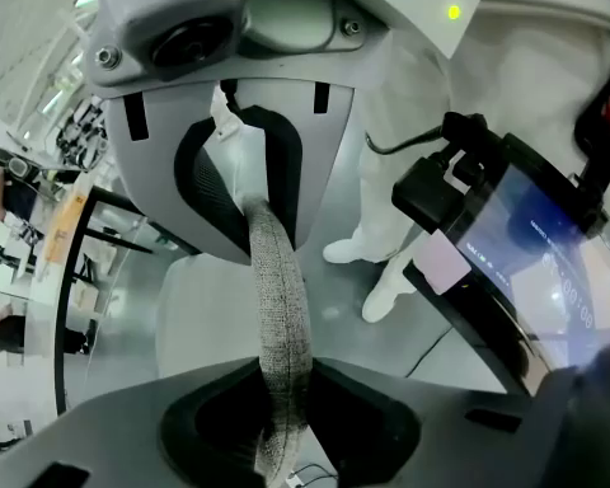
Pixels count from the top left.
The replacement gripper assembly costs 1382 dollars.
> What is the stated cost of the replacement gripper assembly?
1382 dollars
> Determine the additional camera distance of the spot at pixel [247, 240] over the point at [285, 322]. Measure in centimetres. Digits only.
4
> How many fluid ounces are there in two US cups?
16 fluid ounces
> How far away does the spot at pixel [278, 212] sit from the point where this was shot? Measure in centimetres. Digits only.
11
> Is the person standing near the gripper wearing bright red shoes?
No, they are white.
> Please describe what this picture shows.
A wide-angle view from a gripper shows a grey fabric-covered object held between its jaws, with a person in white clothing and a lit screen to the right in a bright indoor workspace.
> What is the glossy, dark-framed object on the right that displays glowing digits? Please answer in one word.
Screen
